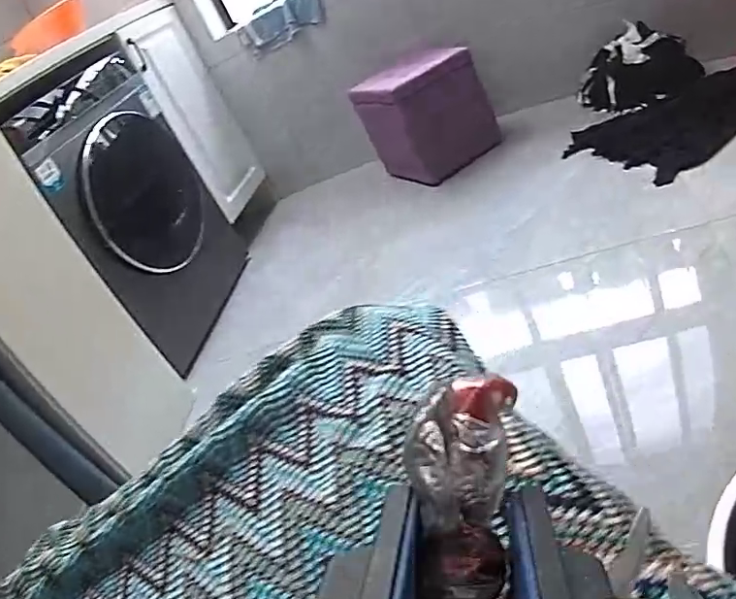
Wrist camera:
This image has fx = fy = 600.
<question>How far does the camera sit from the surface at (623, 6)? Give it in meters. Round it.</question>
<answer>Around 1.67 meters.</answer>
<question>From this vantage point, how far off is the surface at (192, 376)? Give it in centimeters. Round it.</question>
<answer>158 centimeters.</answer>
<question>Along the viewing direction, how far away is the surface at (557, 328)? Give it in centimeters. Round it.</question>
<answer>It's 107 centimeters away.</answer>
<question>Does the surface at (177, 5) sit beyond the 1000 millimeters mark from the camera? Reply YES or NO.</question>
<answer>YES.</answer>
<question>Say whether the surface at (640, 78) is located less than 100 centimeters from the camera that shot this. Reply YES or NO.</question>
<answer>NO.</answer>
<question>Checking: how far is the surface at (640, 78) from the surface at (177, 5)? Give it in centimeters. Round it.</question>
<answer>Somewhere around 163 centimeters.</answer>
